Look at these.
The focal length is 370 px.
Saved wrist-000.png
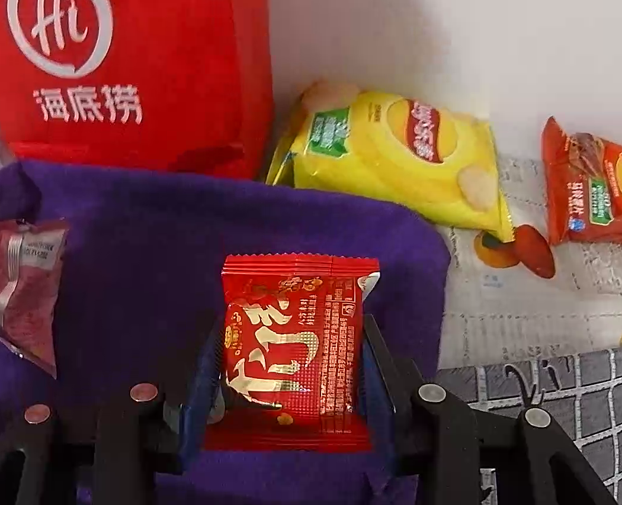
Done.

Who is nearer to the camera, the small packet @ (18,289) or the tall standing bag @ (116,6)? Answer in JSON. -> {"estimate": "tall standing bag"}
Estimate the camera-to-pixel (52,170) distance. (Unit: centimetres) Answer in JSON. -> {"estimate_cm": 23.2}
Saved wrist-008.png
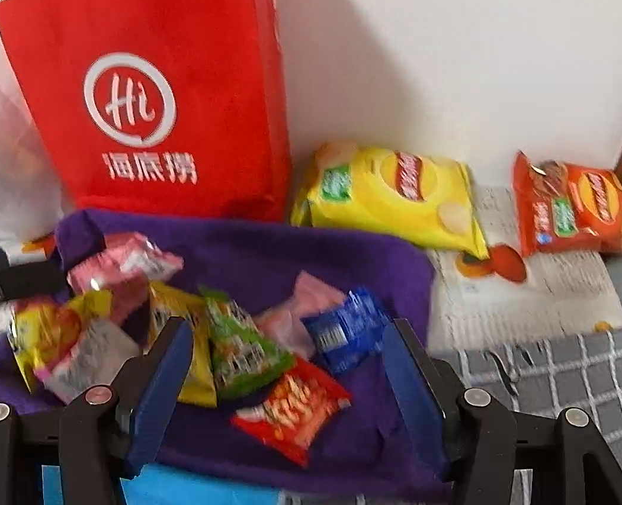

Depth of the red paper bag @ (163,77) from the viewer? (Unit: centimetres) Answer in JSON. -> {"estimate_cm": 22.0}
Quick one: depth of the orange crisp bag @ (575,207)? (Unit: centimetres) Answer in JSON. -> {"estimate_cm": 32.8}
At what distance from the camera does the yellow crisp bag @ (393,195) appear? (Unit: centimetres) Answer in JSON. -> {"estimate_cm": 33.1}
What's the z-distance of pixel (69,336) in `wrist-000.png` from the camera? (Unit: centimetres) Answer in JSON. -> {"estimate_cm": 19.2}
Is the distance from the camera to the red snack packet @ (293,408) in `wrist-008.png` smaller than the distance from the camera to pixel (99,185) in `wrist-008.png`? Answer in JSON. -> {"estimate": true}
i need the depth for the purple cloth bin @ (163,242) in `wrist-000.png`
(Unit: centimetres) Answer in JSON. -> {"estimate_cm": 23.2}
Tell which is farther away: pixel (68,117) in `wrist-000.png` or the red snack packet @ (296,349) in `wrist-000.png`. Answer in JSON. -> {"estimate": "pixel (68,117) in `wrist-000.png`"}
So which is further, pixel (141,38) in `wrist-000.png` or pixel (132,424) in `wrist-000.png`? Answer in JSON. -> {"estimate": "pixel (141,38) in `wrist-000.png`"}
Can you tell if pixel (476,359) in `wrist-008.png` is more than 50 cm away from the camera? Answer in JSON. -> {"estimate": false}
